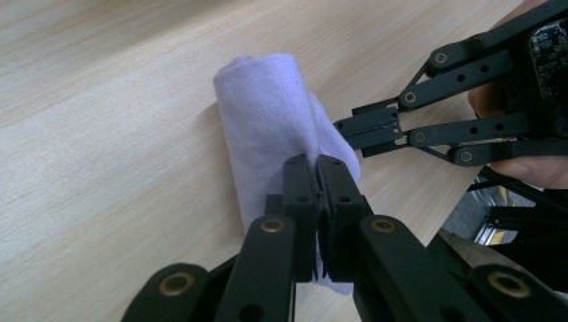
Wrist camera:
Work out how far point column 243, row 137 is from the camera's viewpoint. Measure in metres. I'd say 0.106 metres.
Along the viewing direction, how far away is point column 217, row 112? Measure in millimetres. 150 millimetres.
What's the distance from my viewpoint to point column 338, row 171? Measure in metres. I'd say 0.093 metres.
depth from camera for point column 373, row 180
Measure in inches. 7.6 inches from the camera.
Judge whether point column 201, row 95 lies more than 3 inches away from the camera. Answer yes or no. Yes.
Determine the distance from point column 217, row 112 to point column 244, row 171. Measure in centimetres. Best guess: 5.1 centimetres.
